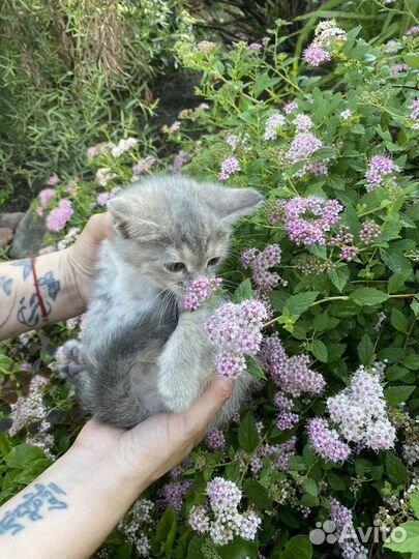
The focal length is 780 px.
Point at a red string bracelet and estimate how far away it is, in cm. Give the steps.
Location: (38, 290)
Edges: (31, 258), (43, 317)
Size in pixels = sqrt((43 - 31)^2 + (317 - 258)^2) = 60 px
Physical size ≈ 5.8 cm
Depth = focal length * physical size / size in pixels = 780 * 5.8 / 60 = 75.4 cm
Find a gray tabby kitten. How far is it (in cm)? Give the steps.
Location: (150, 301)
Edges: (119, 425), (189, 179)
Size in pixels = sqrt((189 - 119)^2 + (425 - 179)^2) = 256 px
Physical size ≈ 19.2 cm
Depth = focal length * physical size / size in pixels = 780 * 19.2 / 256 = 58.5 cm
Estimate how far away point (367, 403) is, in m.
0.479
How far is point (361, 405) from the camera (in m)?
0.480
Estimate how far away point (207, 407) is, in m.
0.535
